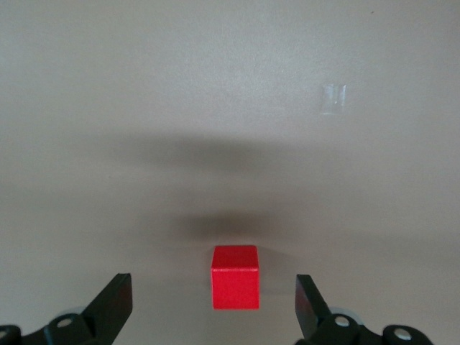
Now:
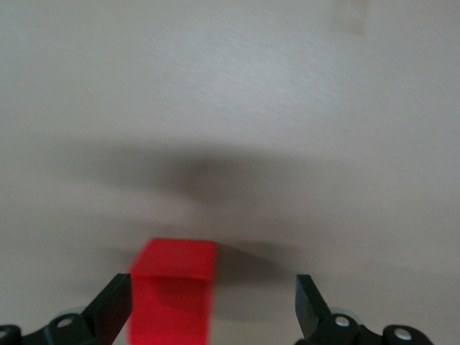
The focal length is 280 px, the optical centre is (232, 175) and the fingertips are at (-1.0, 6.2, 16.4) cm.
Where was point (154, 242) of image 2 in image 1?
[217, 248]
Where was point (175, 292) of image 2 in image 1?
[236, 279]
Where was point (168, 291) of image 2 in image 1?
[233, 278]
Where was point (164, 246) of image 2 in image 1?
[224, 250]
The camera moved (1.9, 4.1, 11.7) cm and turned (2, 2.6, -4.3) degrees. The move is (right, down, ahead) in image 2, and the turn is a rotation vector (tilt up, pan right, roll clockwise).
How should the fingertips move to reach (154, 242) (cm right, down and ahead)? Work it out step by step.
Same point in image 1: (217, 248)
Lens distortion: small
Corrected for the turn = (217, 248) rotated by (-2, -2.6, 4.3) degrees = (198, 257)
Disparity in x = 198 - 154 = 44 px
Pixels from centre = 198 - 232 = -34 px
Depth = (focal length × move right - pixels from centre × move ahead) / disparity = (280 × 1.9 - (-34) × 11.7) / 44 = (532 - (-397.8)) / 44 = 929.8 / 44 = 21.1 cm
Right of the camera = (x - centre x) × depth / focal length = (154 - 232) × 21.1 / 280 = -5.9 cm
Down from the camera = (y - centre y) × depth / focal length = (242 - 175) × 21.1 / 280 = 5.0 cm
From the fingertips = (right, down, depth) - fingertips = (-5.9, 5.0, 21.1) - (-1.0, 6.2, 16.4) = (-4.9, -1.2, 4.7) cm
Between the fingers? no
